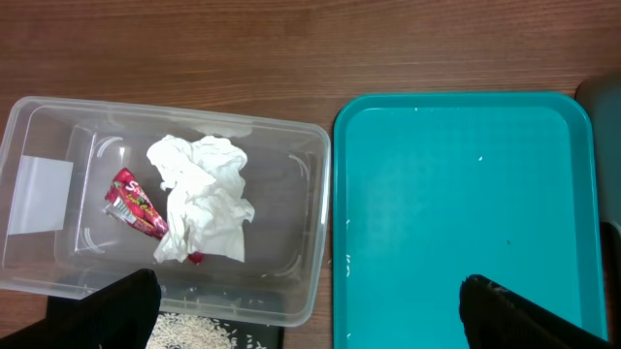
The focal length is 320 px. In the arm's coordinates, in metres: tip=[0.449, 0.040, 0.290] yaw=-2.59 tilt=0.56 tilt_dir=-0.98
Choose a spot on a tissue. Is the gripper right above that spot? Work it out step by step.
Tissue: pixel (199, 165)
Spot straight below the gripper: (315, 234)
Error right in the picture ~ -0.131 m
Error up in the picture ~ 0.070 m
Picture right, in the arm's axes = (cos(yaw), sin(yaw)) = (cos(-2.59), sin(-2.59)) = (-0.852, -0.524)
Picture up, in the arm's axes = (-sin(yaw), cos(yaw)) = (0.524, -0.852)
Move = error right * picture right + error up * picture up = -0.131 * (-0.852, -0.524) + 0.070 * (0.524, -0.852) = (0.148, 0.009) m
Target = tip + move = (0.449, 0.040) + (0.148, 0.009) = (0.597, 0.049) m
Distance to move = sqrt(0.148**2 + 0.009**2) = 0.148 m
Lined up (within 0.02 m)? 0.148 >= 0.02, so no
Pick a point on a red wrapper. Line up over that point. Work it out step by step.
Red wrapper: pixel (130, 208)
Spot straight below the gripper: (315, 234)
Error right in the picture ~ -0.209 m
Error up in the picture ~ 0.021 m
Picture right, in the arm's axes = (cos(yaw), sin(yaw)) = (cos(-2.59), sin(-2.59)) = (-0.852, -0.524)
Picture up, in the arm's axes = (-sin(yaw), cos(yaw)) = (0.524, -0.852)
Move = error right * picture right + error up * picture up = -0.209 * (-0.852, -0.524) + 0.021 * (0.524, -0.852) = (0.189, 0.092) m
Target = tip + move = (0.449, 0.040) + (0.189, 0.092) = (0.638, 0.132) m
Distance to move = sqrt(0.189**2 + 0.092**2) = 0.210 m
Lined up already (within 0.02 m)? 0.210 >= 0.02, so no
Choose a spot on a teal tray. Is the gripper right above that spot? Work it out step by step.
Teal tray: pixel (467, 200)
Spot straight below the gripper: (315, 234)
Error right in the picture ~ 0.182 m
Error up in the picture ~ 0.035 m
Picture right, in the arm's axes = (cos(yaw), sin(yaw)) = (cos(-2.59), sin(-2.59)) = (-0.852, -0.524)
Picture up, in the arm's axes = (-sin(yaw), cos(yaw)) = (0.524, -0.852)
Move = error right * picture right + error up * picture up = 0.182 * (-0.852, -0.524) + 0.035 * (0.524, -0.852) = (-0.137, -0.125) m
Target = tip + move = (0.449, 0.040) + (-0.137, -0.125) = (0.312, -0.085) m
Distance to move = sqrt((-0.137)**2 + (-0.125)**2) = 0.185 m
Lined up (within 0.02 m)? 0.185 >= 0.02, so no
